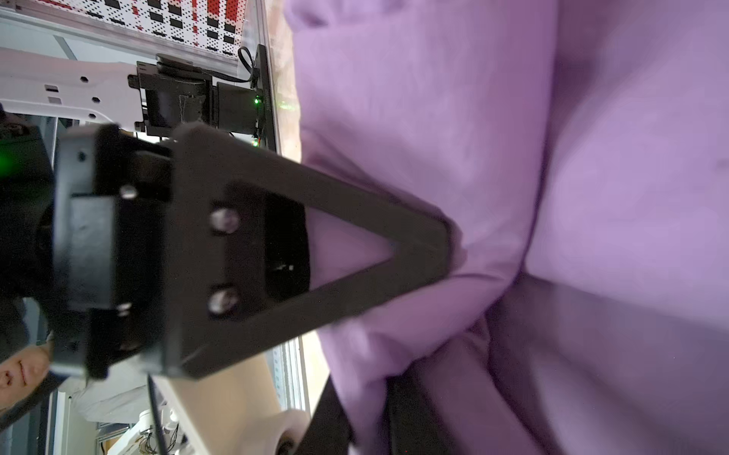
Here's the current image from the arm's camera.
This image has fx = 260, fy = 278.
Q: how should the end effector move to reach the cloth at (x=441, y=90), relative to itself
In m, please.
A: right: 0.016 m, up: 0.087 m and forward: 0.000 m
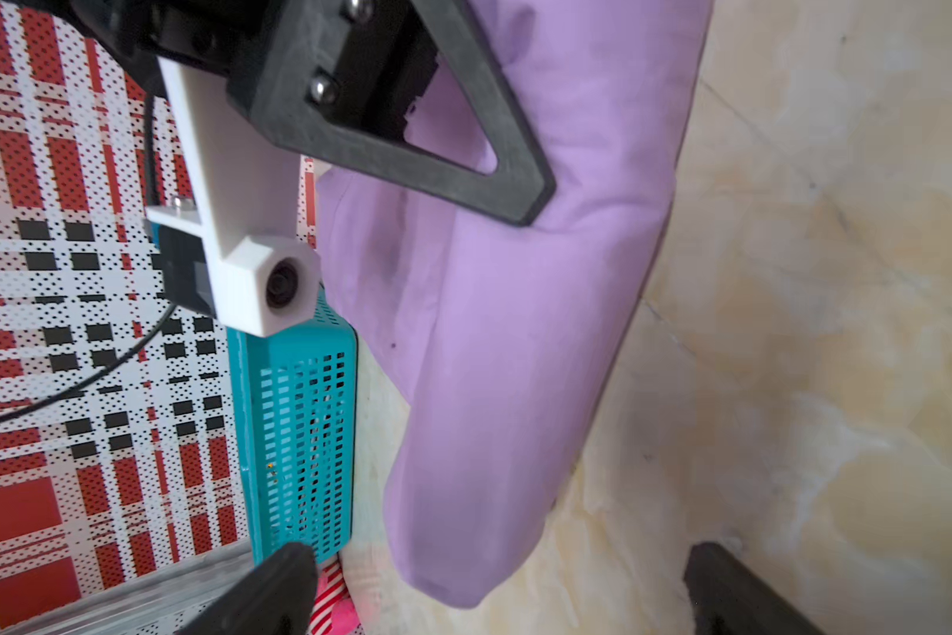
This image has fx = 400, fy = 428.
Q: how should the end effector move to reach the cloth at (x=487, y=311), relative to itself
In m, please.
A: left: 0.002 m, up: 0.043 m and forward: 0.046 m
